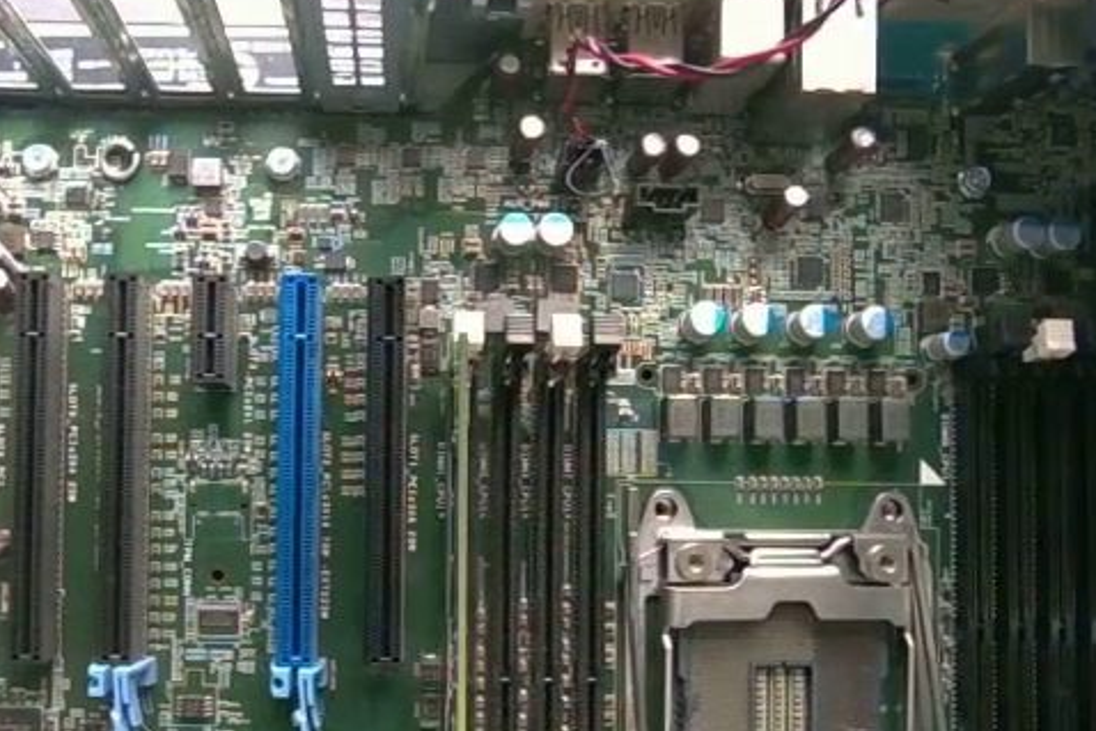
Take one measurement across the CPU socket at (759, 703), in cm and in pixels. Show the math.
True span ≈ 6.9 cm
Opposite edges: (643, 703), (922, 703)
Span in the image = 922 - 643 = 279 px
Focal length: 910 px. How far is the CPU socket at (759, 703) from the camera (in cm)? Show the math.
Distance = focal length · true span / span in the image = 910 · 6.9 / 279 = 22.5 cm
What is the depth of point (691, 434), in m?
0.216
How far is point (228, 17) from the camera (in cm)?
18.2
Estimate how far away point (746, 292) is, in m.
0.223
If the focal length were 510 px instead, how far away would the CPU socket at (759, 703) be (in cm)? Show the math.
Distance = focal length · true span / span in the image = 510 · 6.9 / 279 = 12.6 cm
